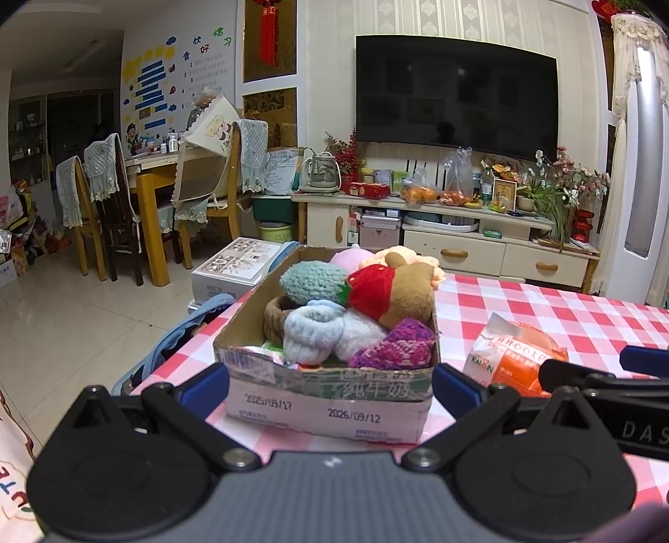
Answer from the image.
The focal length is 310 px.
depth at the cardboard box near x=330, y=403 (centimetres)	25.6
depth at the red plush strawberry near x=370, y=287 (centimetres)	31.1
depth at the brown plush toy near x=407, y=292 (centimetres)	29.9
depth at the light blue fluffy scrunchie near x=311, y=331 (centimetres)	29.1
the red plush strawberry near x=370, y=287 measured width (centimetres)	9.2
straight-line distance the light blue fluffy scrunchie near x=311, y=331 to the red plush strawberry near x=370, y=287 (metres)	0.074
